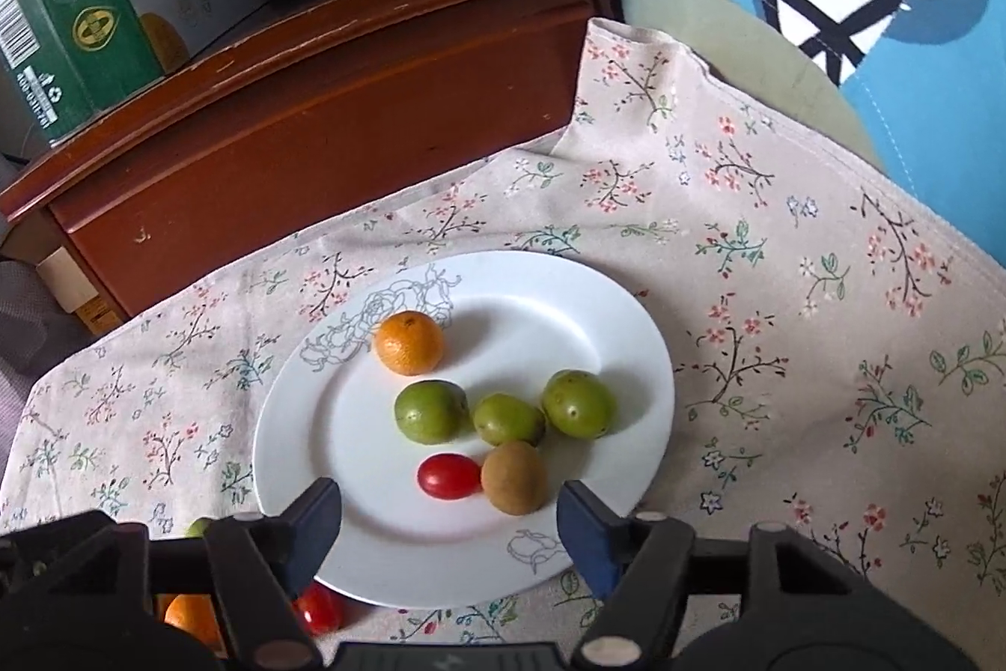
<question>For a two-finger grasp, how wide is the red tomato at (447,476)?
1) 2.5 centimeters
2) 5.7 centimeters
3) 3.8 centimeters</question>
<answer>1) 2.5 centimeters</answer>
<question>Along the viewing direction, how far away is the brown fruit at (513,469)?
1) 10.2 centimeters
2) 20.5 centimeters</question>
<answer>2) 20.5 centimeters</answer>
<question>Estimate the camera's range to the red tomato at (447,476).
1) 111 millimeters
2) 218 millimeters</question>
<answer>2) 218 millimeters</answer>
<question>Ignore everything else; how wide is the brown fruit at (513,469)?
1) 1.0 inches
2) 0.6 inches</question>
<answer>1) 1.0 inches</answer>
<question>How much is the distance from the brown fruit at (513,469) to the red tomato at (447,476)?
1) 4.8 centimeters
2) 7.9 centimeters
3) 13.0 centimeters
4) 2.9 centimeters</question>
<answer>4) 2.9 centimeters</answer>
